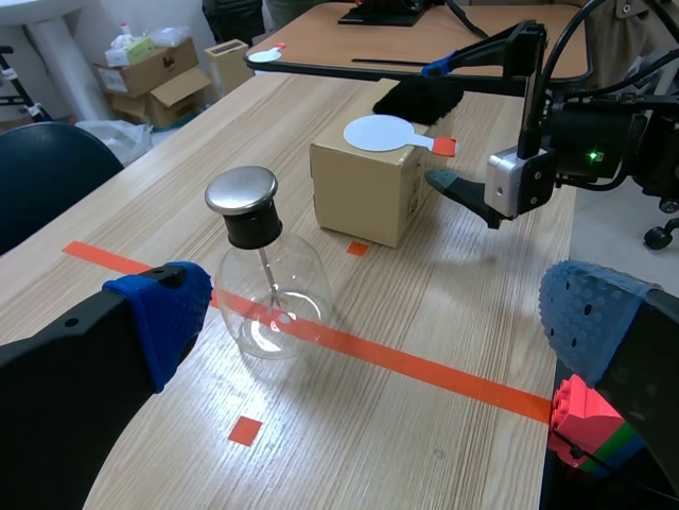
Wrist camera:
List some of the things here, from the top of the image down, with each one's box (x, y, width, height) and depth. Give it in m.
- clear plastic bag: [147, 27, 44, 21], 2.097 m
- brown cardboard box: [94, 39, 104, 59], 1.981 m
- brown cardboard box: [205, 39, 50, 59], 1.906 m
- white paper disc: [248, 48, 34, 15], 0.894 m
- brown cardboard box: [109, 67, 101, 62], 2.106 m
- black fuzzy cloth: [373, 75, 91, 50], 0.450 m
- brown cardboard box: [310, 80, 144, 166], 0.415 m
- white paper disc: [344, 115, 71, 37], 0.418 m
- clear plastic bag: [75, 120, 78, 47], 2.003 m
- dark blue chair: [0, 122, 123, 133], 0.572 m
- clear glass bottle: [205, 167, 127, 192], 0.315 m
- orange tape strip: [64, 241, 487, 183], 0.340 m
- orange tape square: [347, 241, 22, 16], 0.456 m
- red toy block: [547, 375, 77, 93], 0.279 m
- orange tape square: [228, 416, 34, 30], 0.320 m

